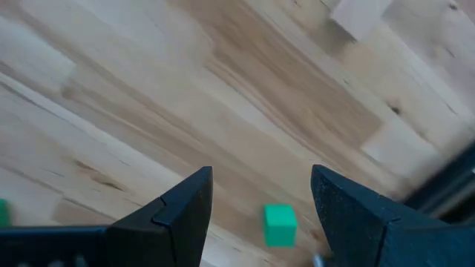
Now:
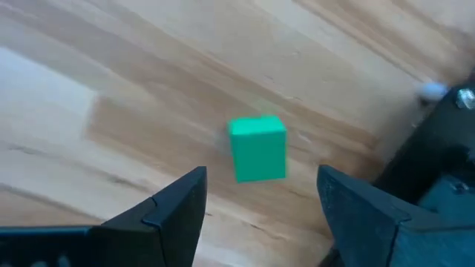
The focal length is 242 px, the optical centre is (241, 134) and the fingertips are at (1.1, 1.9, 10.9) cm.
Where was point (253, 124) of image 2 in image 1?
[278, 216]
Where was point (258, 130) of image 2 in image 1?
[281, 222]
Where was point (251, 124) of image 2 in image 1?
[277, 215]
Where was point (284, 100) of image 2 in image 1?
[296, 198]
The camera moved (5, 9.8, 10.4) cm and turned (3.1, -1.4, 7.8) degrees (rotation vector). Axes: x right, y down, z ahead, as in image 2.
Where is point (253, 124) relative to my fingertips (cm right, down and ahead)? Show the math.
Match in image 1: (278, 216)
Lens distortion: small
With the camera's turn undone = (278, 216) rotated by (-3.1, 1.4, -7.8) degrees = (297, 225)
Shift in y = 225 - 124 = 101 px
Pixels from centre = 225 - 134 = 91 px
Depth = (focal length × move down - pixels from centre × move ahead) / shift = (242 × 9.8 - 91 × 10.4) / 101 = (2371.6 - 946.4) / 101 = 1425.2 / 101 = 14.1 cm
Right of the camera = (x - centre x) × depth / focal length = (253 - 241) × 14.1 / 242 = 0.7 cm
Down from the camera = (y - centre y) × depth / focal length = (124 - 134) × 14.1 / 242 = -0.6 cm
Offset = (right, down, depth) - fingertips = (0.7, -0.6, 14.1) - (1.1, 1.9, 10.9) = (-0.4, -2.5, 3.2) cm
Between the fingers? no
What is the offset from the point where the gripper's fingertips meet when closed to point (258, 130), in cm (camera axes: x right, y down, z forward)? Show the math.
Match in image 1: (281, 222)
Lens distortion: small
With the camera's turn undone = (281, 222) rotated by (-3.1, 1.4, -7.8) degrees = (301, 231)
Shift in y = 231 - 130 = 101 px
Pixels from centre = 231 - 134 = 97 px
Depth = (focal length × move down - pixels from centre × move ahead) / shift = (242 × 9.8 - 97 × 10.4) / 101 = (2371.6 - 1008.8) / 101 = 1362.8 / 101 = 13.5 cm
Right of the camera = (x - centre x) × depth / focal length = (258 - 241) × 13.5 / 242 = 0.9 cm
Down from the camera = (y - centre y) × depth / focal length = (130 - 134) × 13.5 / 242 = -0.2 cm
Offset = (right, down, depth) - fingertips = (0.9, -0.2, 13.5) - (1.1, 1.9, 10.9) = (-0.2, -2.1, 2.6) cm
Between the fingers? no
